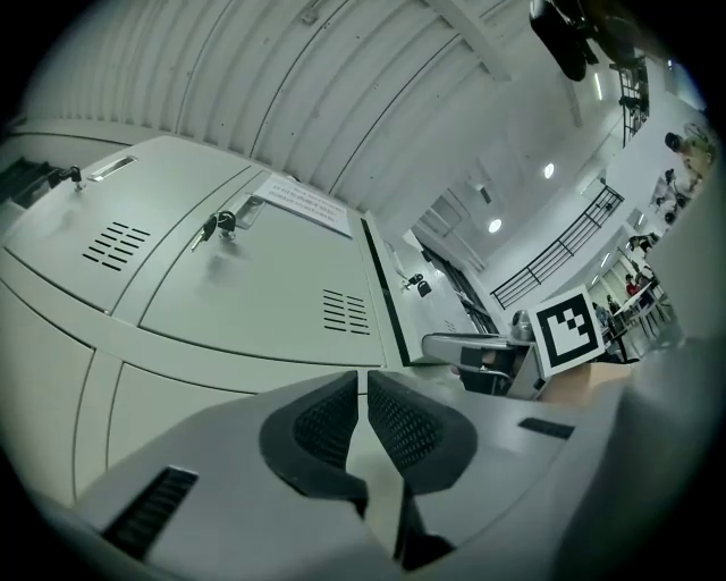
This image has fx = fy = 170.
Q: Tell me the distance between the spot at pixel column 487, row 190 and the spot at pixel column 492, row 316. Report lengths in centimeters. Use a full sentence.
A: In the real scene, the spot at pixel column 487, row 190 and the spot at pixel column 492, row 316 are separated by 393cm, point to point.
Q: Is the spot at pixel column 411, row 188 nearer than 200cm to the camera or not?
A: yes
Q: Work out how much farther the spot at pixel column 487, row 190 lies from the camera than the spot at pixel column 463, row 361 does. Report lengths in centimeters. Use a full sentence.
A: Behind the spot at pixel column 463, row 361, at a greater camera distance, sits the spot at pixel column 487, row 190, by 381cm.
